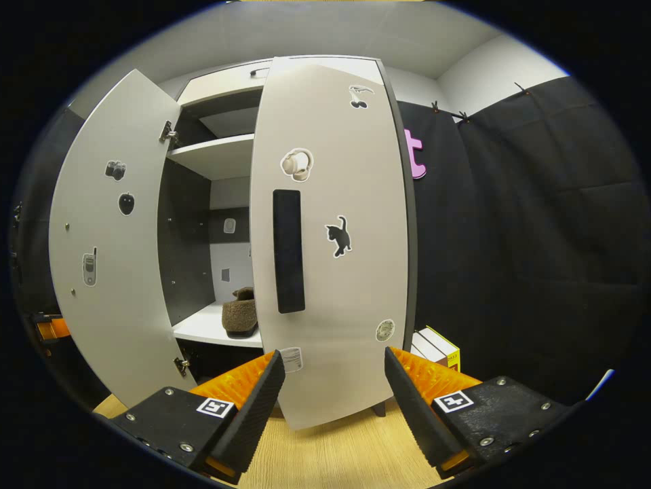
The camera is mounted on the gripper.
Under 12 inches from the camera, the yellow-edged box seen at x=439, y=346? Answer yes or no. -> no
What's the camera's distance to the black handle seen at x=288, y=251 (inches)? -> 10.7 inches
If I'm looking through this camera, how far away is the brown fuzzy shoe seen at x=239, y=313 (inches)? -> 15.4 inches
